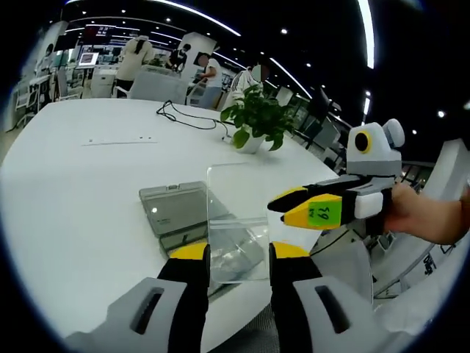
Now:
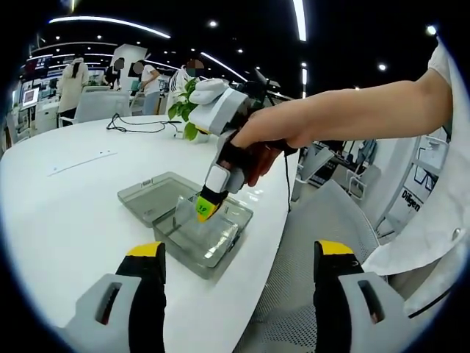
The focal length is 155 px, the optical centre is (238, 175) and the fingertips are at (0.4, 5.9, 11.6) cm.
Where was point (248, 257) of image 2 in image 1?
[245, 294]
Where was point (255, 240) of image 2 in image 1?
[259, 280]
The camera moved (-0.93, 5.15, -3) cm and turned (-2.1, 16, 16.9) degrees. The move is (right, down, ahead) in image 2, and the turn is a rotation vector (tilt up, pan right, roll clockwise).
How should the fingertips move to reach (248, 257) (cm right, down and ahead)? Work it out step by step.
Match in image 1: (245, 294)
Lens distortion: too large to triangulate
Depth by eye ≈ 25.0 cm
Right of the camera ≈ 1.8 cm
Down from the camera ≈ 14.7 cm
From the fingertips = (right, down, depth) − fingertips = (1.8, 14.7, 25.0) − (0.4, 5.9, 11.6) = (1.4, 8.8, 13.4) cm
If I closed now, would that point be between the fingertips? no
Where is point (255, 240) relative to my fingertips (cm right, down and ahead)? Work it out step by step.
Match in image 1: (259, 280)
Lens distortion: too large to triangulate
Depth by eye ≈ 29.4 cm
Right of the camera ≈ 3.4 cm
Down from the camera ≈ 13.2 cm
From the fingertips = (right, down, depth) − fingertips = (3.4, 13.2, 29.4) − (0.4, 5.9, 11.6) = (3.0, 7.3, 17.8) cm
If I closed now, would that point be between the fingertips? no
